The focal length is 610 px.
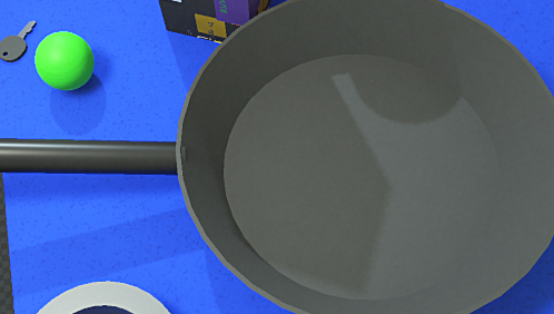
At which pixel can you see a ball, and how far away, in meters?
(65, 60), 0.425 meters

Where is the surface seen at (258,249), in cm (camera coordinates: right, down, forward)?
(-1.2, 6.1, 39.6)

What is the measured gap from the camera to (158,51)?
1.556ft

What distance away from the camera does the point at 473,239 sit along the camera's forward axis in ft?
1.31

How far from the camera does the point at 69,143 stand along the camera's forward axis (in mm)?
375

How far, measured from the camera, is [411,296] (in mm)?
378

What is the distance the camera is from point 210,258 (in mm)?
398

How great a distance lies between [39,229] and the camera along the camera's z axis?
0.41m

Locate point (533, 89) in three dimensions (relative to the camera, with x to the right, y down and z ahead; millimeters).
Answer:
(163, -43, 406)

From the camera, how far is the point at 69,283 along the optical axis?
39.1 centimetres

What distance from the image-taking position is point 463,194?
1.355 ft

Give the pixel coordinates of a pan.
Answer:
(345, 158)
